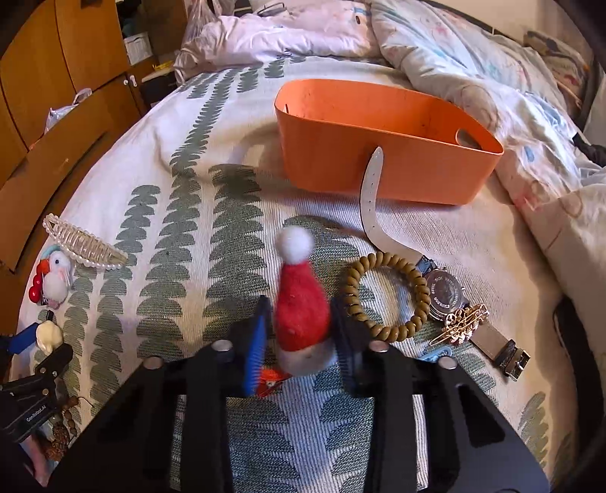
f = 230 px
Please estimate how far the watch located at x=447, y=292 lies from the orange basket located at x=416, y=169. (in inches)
I'd say 3.4 in.

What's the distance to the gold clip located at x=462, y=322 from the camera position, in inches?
It's about 4.5 in away.

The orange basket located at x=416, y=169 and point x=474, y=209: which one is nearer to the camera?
It's the orange basket located at x=416, y=169.

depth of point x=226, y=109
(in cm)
Maybe 35.0 cm.

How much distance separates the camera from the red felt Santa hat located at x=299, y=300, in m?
0.099 m.

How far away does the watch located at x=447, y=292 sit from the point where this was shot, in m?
About 0.129 m from the camera.

